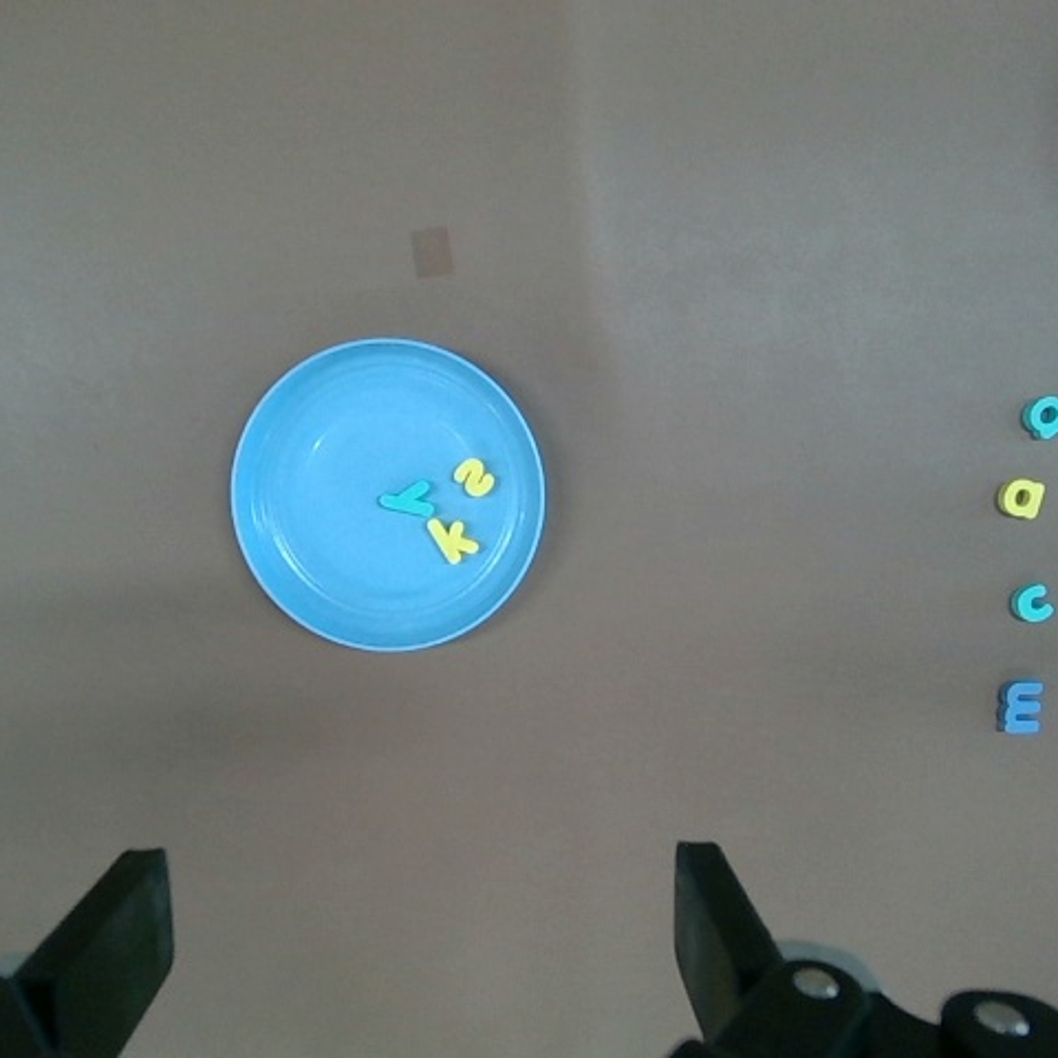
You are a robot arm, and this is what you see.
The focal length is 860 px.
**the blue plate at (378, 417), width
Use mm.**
Roughly 197 mm.

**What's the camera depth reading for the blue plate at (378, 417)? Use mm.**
Depth: 551 mm.

